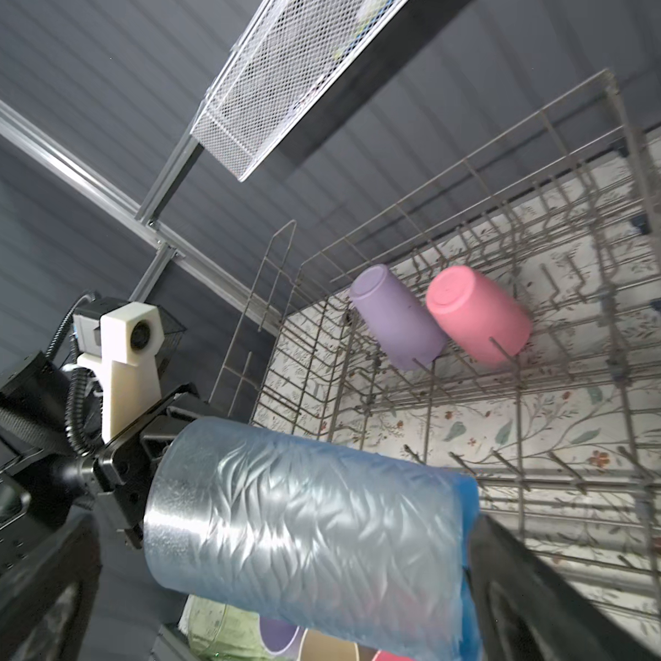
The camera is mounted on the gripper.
Determine whether the pink cup @ x=480, y=324 must move left or right to become horizontally centred in the image.
Answer: left
Would the fingertips overshoot the pink cup @ x=480, y=324 if the gripper advanced 26 inches? Yes or no?
Answer: yes
Does pushing the gripper 30 inches ahead make its fingertips undershoot the lilac cup @ x=397, y=317? Yes or no?
Answer: no
Based on the image, should the gripper go left or right to approach the lilac cup @ x=397, y=317?
Answer: right
